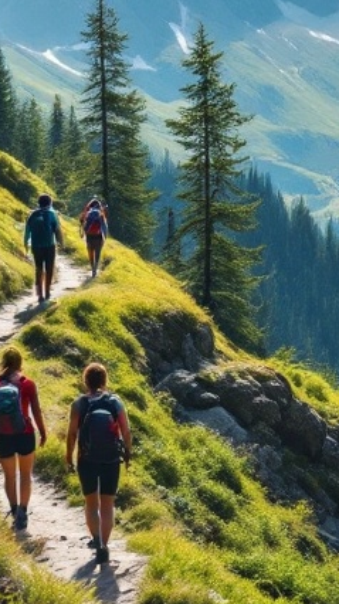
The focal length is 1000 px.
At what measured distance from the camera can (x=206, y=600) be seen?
12.2 m

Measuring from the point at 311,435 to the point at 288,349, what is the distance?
41.1 feet

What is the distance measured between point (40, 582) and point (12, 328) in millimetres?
17431

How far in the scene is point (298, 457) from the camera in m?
27.8

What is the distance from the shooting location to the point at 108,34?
175 ft

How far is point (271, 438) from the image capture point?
26931 millimetres

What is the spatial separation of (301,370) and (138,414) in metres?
15.7

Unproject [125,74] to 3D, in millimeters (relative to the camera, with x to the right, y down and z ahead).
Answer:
(-2498, -12965, 56811)

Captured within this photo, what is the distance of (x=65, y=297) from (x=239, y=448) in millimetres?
6990

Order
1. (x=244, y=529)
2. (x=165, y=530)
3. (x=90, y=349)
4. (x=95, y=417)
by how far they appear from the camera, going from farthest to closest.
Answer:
(x=90, y=349) > (x=244, y=529) > (x=165, y=530) > (x=95, y=417)

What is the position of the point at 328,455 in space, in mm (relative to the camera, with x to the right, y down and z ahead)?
(4575, 4418, 28961)

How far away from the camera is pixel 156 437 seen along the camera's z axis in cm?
2111

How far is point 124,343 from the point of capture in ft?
84.7

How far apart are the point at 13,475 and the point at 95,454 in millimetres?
1767

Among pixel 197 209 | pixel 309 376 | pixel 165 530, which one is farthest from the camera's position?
pixel 197 209

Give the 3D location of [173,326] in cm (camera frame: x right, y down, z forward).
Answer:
(13, 70, 2880)

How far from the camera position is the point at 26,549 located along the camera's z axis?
12.9 metres

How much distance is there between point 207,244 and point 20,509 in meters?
28.8

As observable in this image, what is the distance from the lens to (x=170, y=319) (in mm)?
28841

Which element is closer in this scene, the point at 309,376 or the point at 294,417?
the point at 294,417

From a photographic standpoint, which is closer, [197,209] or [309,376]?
[309,376]

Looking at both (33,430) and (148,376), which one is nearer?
(33,430)

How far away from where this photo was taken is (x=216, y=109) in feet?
134
